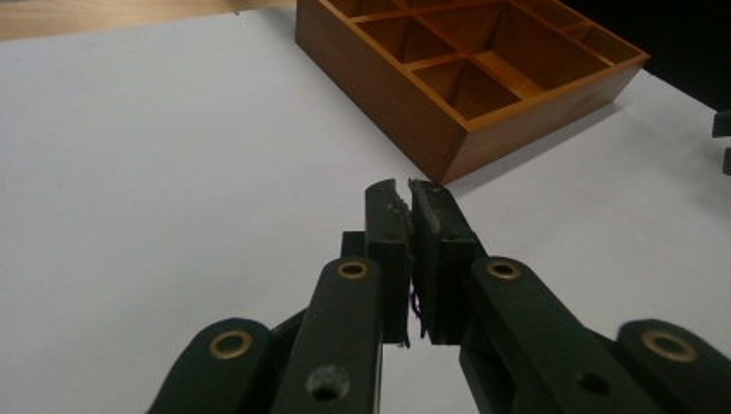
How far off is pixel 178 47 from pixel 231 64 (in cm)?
4.7

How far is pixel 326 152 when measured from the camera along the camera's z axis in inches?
10.12

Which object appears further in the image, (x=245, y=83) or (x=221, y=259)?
(x=245, y=83)

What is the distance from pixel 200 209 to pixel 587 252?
0.24m

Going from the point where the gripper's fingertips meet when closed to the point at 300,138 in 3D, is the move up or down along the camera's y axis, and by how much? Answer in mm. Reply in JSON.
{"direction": "up", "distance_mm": 50}

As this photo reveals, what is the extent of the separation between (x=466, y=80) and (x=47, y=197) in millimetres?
272

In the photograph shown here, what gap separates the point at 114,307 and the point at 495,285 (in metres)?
0.17

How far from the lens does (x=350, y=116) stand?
0.29m

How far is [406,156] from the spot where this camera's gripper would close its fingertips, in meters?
0.16

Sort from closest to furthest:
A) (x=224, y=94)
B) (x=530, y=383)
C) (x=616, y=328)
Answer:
(x=530, y=383), (x=616, y=328), (x=224, y=94)

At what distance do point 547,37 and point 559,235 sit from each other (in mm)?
202

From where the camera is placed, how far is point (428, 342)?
0.603 ft

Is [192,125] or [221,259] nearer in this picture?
[221,259]

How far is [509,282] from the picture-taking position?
0.231 ft

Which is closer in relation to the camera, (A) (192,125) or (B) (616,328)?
(B) (616,328)

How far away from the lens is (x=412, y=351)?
180mm

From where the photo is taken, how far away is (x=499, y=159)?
0.29 metres

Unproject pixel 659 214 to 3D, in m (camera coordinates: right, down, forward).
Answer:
(0.221, 0.006, 0.280)

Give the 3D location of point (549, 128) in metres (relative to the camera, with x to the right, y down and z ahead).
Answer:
(0.152, -0.065, 0.308)

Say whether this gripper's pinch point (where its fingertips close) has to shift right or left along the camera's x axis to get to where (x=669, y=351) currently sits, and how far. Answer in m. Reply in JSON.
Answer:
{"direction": "right", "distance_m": 0.037}

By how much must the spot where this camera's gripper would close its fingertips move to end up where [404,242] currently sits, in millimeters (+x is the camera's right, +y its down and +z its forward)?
(-2, 6, -32)

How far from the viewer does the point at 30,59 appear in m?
0.27

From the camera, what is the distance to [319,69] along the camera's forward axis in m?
0.32

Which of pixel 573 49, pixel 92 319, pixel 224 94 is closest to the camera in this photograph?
pixel 92 319

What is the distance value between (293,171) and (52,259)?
0.13 m

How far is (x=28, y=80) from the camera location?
252 millimetres

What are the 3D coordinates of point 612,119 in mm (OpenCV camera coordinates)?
(239, -84, 359)
